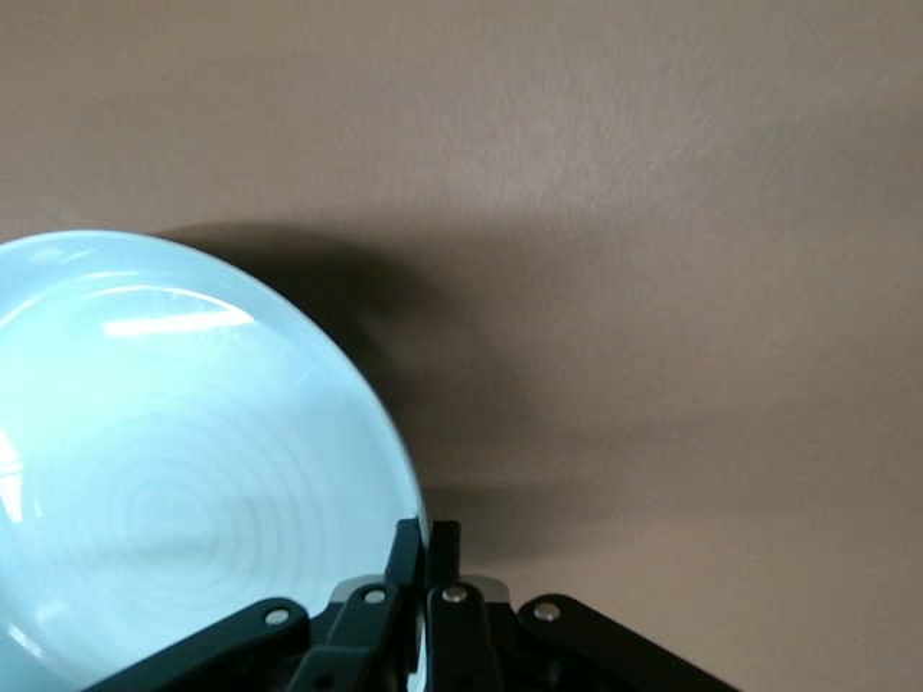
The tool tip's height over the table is 22 mm.
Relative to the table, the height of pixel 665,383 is 0 mm.
